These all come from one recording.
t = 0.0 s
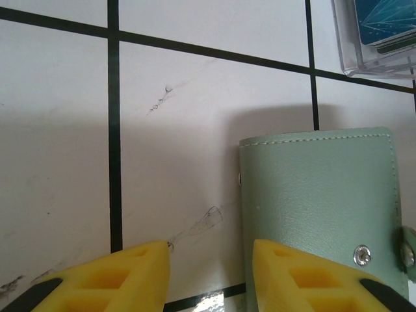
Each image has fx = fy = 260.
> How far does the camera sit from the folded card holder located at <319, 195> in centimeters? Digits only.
9.9
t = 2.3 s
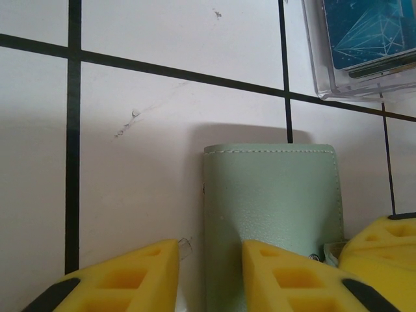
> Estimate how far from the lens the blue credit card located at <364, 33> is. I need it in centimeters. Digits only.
13.6
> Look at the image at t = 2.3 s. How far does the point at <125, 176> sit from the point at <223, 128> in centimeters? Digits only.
4.6
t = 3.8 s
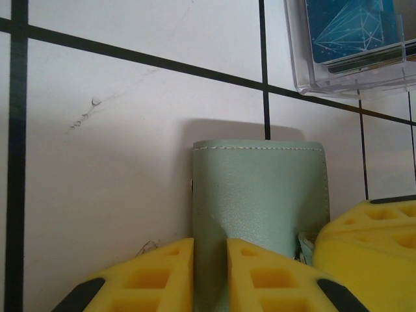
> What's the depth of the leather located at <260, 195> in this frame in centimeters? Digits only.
10.0
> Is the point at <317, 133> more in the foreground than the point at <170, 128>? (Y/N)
N
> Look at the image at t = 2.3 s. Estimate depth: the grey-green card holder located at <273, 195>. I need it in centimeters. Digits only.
10.2
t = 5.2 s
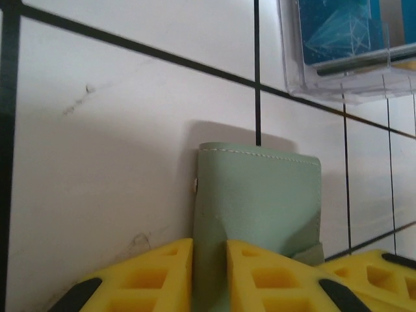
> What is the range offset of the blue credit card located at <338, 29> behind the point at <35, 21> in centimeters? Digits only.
6.4
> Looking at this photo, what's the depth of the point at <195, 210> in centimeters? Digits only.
9.7
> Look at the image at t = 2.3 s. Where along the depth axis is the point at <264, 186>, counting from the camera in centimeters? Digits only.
10.1
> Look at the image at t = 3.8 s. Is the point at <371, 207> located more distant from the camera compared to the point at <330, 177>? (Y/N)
N
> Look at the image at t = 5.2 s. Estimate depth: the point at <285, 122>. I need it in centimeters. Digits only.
14.4
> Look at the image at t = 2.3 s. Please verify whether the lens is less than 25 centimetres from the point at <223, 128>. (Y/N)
Y
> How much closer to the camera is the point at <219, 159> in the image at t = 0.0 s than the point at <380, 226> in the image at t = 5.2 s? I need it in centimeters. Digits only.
11.8
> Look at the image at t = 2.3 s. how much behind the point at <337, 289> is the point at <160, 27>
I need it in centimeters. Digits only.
4.2
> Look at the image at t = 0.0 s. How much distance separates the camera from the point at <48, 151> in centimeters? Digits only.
8.1
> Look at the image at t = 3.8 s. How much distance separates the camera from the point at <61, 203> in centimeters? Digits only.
7.5
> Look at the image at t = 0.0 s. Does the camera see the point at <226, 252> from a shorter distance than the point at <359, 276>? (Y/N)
N
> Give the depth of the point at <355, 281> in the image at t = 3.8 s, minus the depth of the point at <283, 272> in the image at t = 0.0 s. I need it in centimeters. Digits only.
2.2
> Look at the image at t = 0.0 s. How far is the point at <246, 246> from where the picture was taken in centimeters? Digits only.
10.2
